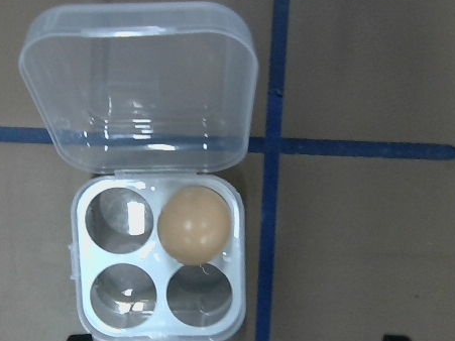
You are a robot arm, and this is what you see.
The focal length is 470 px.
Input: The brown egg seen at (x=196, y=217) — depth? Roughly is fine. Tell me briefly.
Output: It's about 25 centimetres away.
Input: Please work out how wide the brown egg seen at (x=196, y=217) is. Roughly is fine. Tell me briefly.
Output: Best guess: 4 centimetres.
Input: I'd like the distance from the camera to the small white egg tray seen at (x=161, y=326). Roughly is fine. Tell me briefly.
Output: 28 centimetres.
